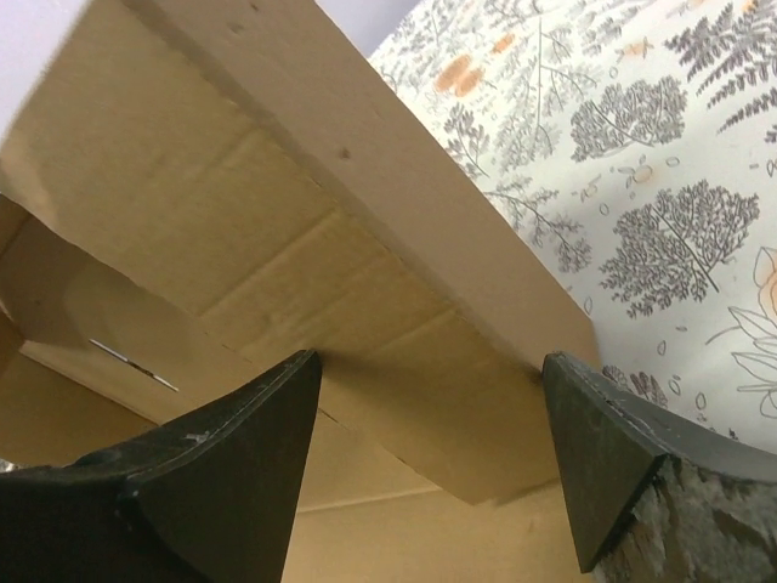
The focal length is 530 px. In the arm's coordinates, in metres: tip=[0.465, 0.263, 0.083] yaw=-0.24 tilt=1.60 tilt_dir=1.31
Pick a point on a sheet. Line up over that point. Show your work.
Sheet: pixel (695, 139)
Spot straight below the gripper: (430, 362)
Offset right in the picture ≈ 0.086 m
Offset up in the picture ≈ 0.119 m
Picture right, in the arm's axes = (cos(yaw), sin(yaw)) = (cos(-0.24), sin(-0.24)) = (0.971, -0.238)
Picture up, in the arm's axes = (-sin(yaw), cos(yaw)) = (0.238, 0.971)
Move = offset right * picture right + offset up * picture up = 0.086 * (0.971, -0.238) + 0.119 * (0.238, 0.971) = (0.112, 0.095) m
Target = tip + move = (0.465, 0.263) + (0.112, 0.095) = (0.577, 0.358) m
Length of the move = sqrt(0.112^2 + 0.095^2) = 0.147 m
Lined up before the move (within 0.02 m)? 0.147 >= 0.02, so no
